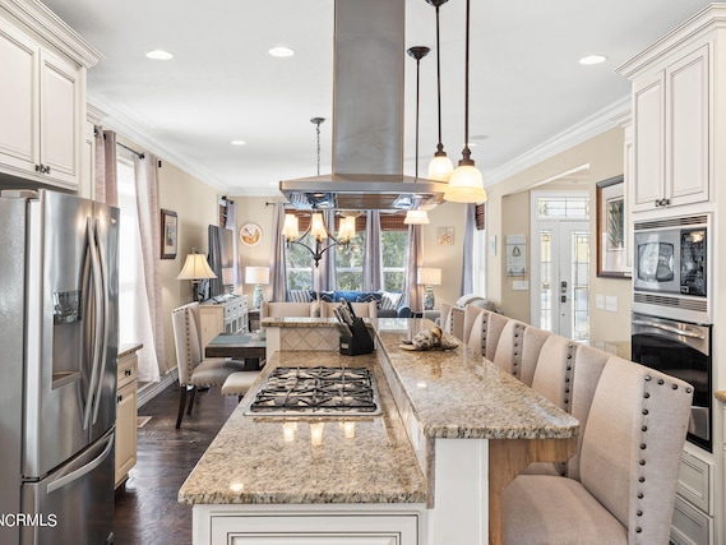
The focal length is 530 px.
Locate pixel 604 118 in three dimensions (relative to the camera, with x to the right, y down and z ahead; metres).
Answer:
(2.00, -1.28, 4.45)

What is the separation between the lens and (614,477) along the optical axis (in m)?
1.59

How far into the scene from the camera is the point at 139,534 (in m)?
2.68

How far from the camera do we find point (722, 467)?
2270mm

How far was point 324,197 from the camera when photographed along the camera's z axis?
240cm

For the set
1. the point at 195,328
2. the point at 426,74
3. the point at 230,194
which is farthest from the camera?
the point at 230,194

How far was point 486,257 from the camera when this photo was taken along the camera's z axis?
25.7 ft

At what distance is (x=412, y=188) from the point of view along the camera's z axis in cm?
228

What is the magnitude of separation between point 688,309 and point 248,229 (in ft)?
24.9

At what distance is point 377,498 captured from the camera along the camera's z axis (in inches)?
50.6

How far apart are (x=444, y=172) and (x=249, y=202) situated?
6.88m

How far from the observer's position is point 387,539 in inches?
52.3

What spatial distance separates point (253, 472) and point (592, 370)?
1215 mm

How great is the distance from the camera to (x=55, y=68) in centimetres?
247

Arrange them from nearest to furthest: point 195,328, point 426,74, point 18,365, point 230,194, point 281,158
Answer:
point 18,365
point 426,74
point 195,328
point 281,158
point 230,194

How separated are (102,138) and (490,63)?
2.92 metres

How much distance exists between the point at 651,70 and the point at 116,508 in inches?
144

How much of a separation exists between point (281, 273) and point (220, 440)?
7522 millimetres

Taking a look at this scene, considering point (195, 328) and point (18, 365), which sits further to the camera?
point (195, 328)

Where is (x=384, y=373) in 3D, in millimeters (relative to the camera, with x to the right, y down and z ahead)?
(104, 485, 2560)

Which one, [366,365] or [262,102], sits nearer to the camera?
[366,365]

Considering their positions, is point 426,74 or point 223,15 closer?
point 223,15

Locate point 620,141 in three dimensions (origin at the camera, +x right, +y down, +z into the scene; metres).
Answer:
(2.07, -1.06, 4.31)
